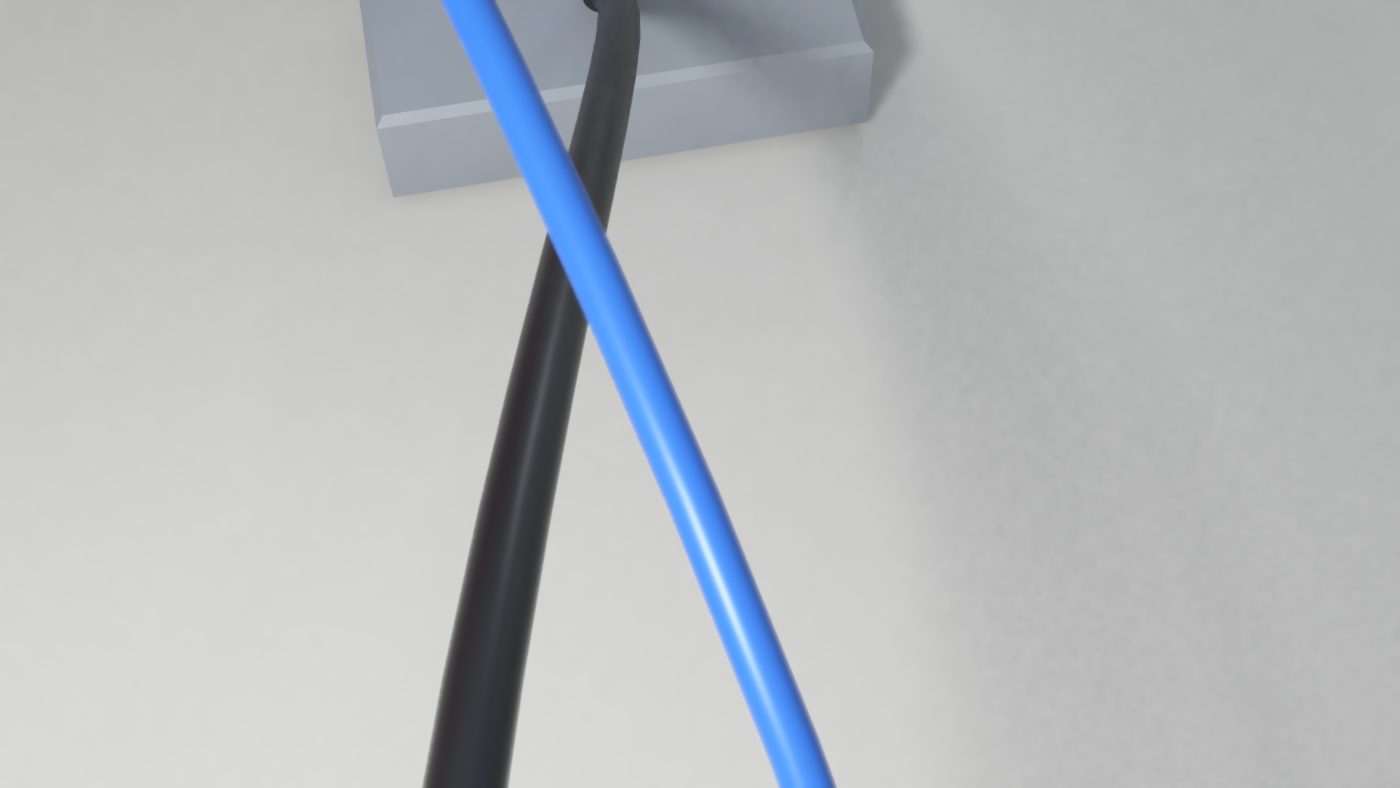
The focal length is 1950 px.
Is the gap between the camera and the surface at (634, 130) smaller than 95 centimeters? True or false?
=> True
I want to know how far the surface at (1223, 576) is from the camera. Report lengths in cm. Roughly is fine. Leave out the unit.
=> 41
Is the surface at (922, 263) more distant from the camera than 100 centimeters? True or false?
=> False
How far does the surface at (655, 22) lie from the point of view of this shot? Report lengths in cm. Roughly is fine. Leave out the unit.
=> 45
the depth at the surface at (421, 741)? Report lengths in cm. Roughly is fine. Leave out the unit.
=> 39
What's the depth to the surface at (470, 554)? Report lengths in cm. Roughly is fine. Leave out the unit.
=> 22
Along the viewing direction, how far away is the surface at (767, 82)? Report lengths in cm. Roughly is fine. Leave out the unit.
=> 45
